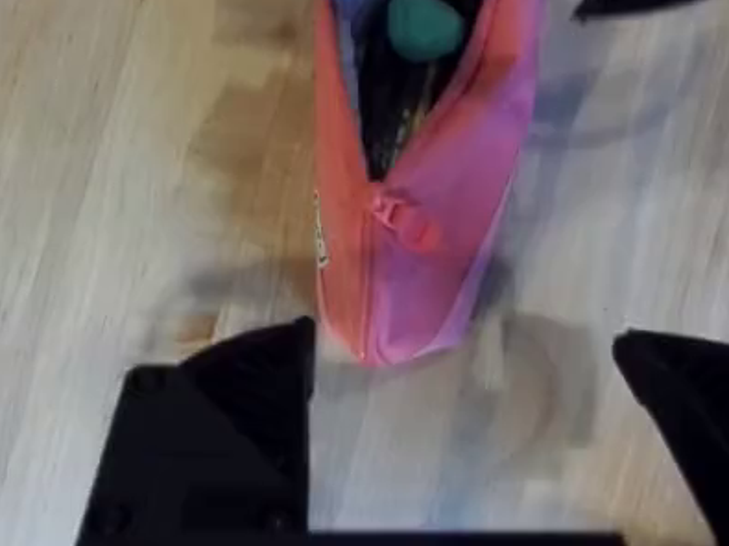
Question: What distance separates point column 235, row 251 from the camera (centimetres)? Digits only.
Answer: 36.9

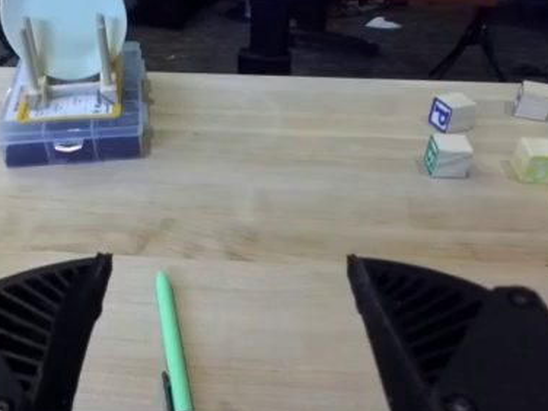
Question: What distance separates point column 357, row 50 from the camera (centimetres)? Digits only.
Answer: 299.2

